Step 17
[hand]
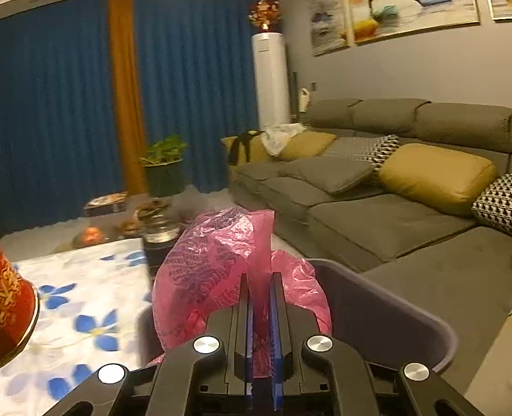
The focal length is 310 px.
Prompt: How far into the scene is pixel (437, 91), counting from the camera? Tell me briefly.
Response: I'd say 1.66m.

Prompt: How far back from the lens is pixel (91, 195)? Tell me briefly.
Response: 3.00m.

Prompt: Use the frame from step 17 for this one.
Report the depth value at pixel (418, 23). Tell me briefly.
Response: I'd estimate 1.63m.

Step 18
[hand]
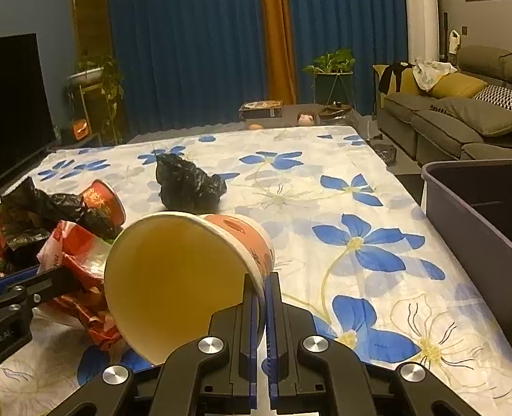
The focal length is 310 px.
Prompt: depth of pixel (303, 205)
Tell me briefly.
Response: About 0.37m.

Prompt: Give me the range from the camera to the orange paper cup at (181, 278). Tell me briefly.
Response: Estimated at 0.14m.

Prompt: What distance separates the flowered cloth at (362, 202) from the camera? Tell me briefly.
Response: Somewhere near 0.36m.

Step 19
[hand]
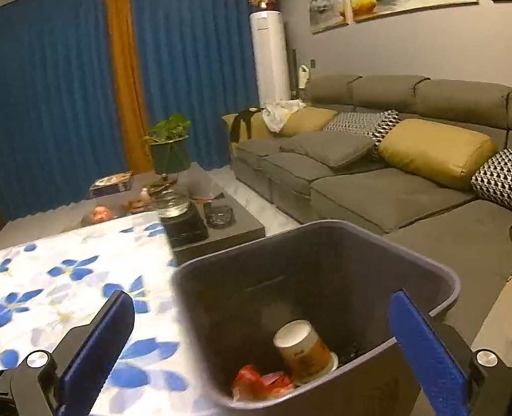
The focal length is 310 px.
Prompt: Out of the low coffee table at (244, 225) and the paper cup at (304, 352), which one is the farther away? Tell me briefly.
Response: The more distant is the low coffee table.

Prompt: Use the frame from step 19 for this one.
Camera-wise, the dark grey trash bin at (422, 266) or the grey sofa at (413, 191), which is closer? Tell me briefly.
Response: It looks like the dark grey trash bin is nearer.

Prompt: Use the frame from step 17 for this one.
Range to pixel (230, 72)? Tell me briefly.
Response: Depth: 3.27m.

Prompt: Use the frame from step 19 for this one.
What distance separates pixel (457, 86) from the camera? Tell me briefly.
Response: 1.39m.

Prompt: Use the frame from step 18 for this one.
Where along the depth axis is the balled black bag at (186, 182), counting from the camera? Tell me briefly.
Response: Estimated at 0.35m.

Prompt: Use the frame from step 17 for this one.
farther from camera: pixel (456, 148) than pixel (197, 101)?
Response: no

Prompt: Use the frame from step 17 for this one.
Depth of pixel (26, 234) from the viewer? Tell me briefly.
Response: Pixel (26, 234) sits about 2.64m away.

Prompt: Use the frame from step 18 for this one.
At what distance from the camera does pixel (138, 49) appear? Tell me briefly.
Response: Close to 2.96m.

